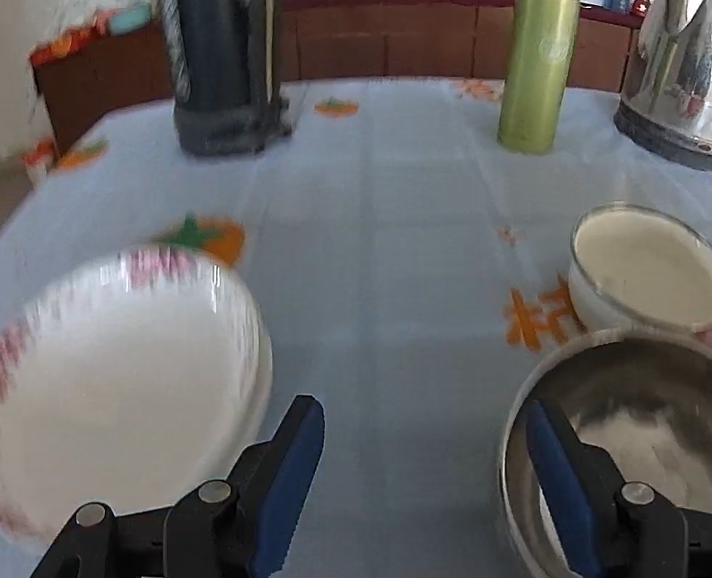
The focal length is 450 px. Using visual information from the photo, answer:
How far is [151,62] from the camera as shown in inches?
74.02

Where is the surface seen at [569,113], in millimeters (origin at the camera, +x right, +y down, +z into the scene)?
(262, -224, 483)

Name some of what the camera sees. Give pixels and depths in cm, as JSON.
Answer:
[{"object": "desk", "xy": [388, 195], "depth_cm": 35.2}]

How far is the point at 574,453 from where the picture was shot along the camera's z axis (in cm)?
8.3

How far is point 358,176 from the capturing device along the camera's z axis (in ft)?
1.24

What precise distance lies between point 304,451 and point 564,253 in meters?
0.25

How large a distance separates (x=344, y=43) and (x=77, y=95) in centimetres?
152.4

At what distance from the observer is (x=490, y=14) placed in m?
1.68

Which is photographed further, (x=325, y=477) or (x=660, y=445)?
(x=325, y=477)

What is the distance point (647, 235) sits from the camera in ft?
0.78

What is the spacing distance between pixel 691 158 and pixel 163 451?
0.56 metres

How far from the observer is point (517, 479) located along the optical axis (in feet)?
0.42

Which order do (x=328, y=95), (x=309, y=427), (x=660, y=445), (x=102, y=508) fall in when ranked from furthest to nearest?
(x=328, y=95)
(x=660, y=445)
(x=309, y=427)
(x=102, y=508)

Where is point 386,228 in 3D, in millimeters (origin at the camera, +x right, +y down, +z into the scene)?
(21, -44, 319)

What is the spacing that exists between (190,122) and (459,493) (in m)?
0.40

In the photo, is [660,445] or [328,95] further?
[328,95]

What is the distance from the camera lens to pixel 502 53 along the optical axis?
1.80 meters

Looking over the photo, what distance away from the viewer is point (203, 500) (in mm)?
79
